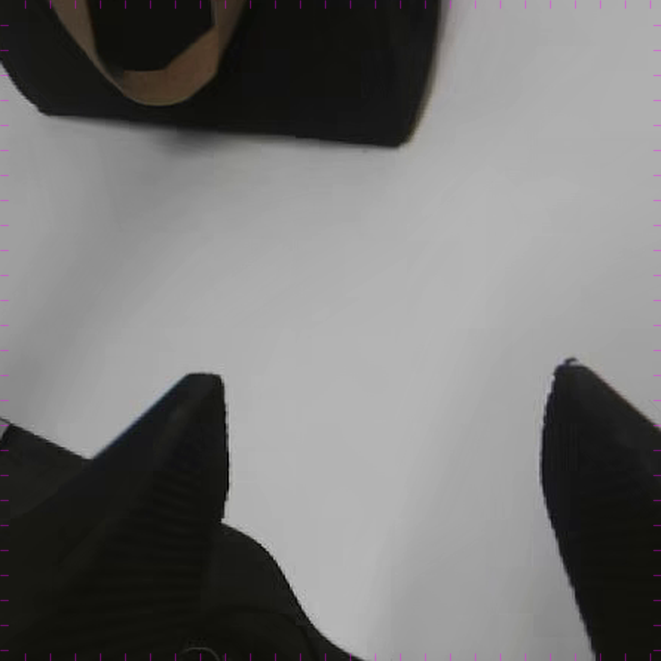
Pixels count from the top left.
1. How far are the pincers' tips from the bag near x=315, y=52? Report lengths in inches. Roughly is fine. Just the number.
12
